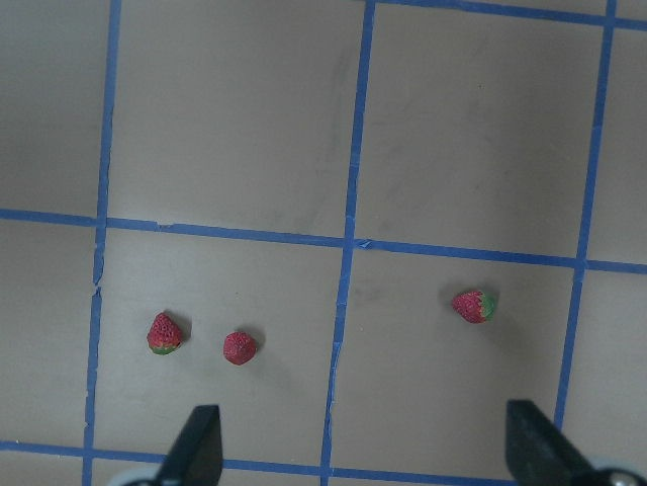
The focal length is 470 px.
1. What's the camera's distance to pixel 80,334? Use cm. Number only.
46.8
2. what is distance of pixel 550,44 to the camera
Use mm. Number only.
462
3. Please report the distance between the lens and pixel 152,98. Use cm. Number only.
45.6
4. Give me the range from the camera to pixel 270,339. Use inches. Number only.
18.7
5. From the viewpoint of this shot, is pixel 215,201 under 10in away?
no
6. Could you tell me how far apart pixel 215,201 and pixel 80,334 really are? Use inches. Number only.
7.5
